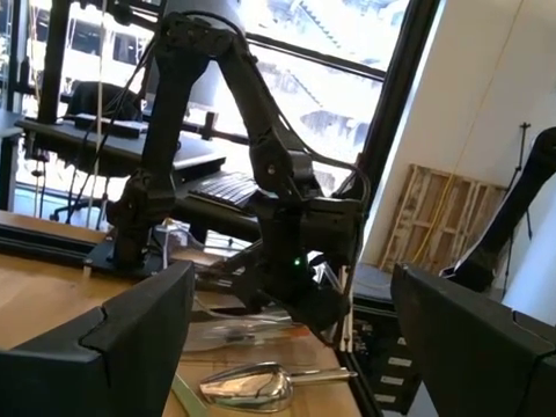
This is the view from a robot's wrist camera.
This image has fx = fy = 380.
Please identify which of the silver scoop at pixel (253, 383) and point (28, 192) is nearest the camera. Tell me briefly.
The silver scoop at pixel (253, 383) is closer to the camera.

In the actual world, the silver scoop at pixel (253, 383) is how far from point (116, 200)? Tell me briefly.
Close to 0.359 metres.

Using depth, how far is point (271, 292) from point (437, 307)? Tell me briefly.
My estimate is 0.467 metres.

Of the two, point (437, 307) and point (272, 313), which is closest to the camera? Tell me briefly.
It's point (437, 307).

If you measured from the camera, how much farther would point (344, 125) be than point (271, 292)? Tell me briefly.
2.846 metres, approximately.

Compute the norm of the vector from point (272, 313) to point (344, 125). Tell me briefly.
It's about 2.958 metres.

